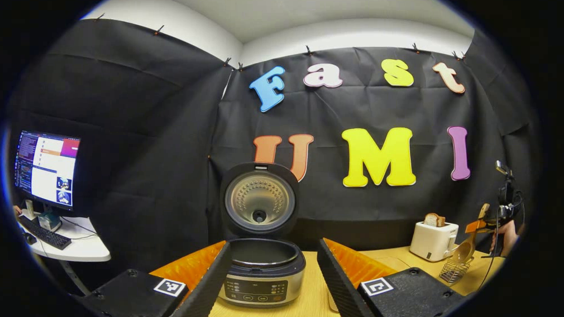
From the viewpoint of this photo, the spot at column 375, row 123 is 72.0 cm away.
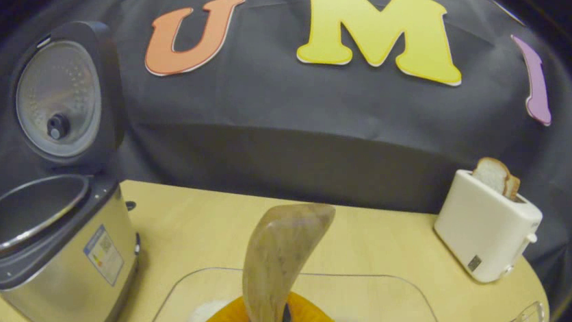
From the viewpoint of this photo, the spot at column 246, row 202 is 49.5 cm away.
